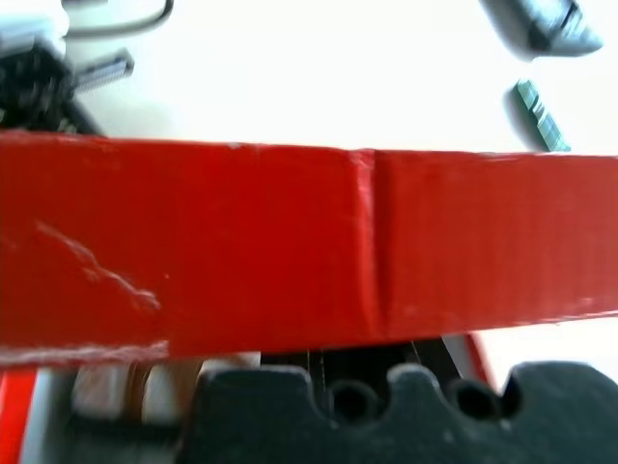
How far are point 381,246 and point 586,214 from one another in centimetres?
4.8

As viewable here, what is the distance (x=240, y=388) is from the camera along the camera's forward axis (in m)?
0.058

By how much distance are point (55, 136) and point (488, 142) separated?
32.3 cm

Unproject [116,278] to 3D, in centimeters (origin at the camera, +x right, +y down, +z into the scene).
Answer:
(-3.6, 0.9, 7.4)

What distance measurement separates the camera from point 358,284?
82 millimetres

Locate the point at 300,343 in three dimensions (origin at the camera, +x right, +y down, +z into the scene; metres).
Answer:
(-0.001, 0.024, 0.080)

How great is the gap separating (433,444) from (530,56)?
0.452 meters

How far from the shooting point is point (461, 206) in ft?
0.270

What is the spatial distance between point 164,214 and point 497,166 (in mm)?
70

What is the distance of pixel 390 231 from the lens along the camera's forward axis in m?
0.082

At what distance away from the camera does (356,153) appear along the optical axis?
79 millimetres

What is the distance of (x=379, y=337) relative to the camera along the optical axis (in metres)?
0.082

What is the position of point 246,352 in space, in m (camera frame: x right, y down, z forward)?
(-0.012, 0.025, 0.079)

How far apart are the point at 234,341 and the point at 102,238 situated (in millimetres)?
33

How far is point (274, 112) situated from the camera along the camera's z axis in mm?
293

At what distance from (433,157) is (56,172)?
0.075 meters

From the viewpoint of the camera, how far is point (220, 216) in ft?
0.251

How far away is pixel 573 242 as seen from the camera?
0.085 metres
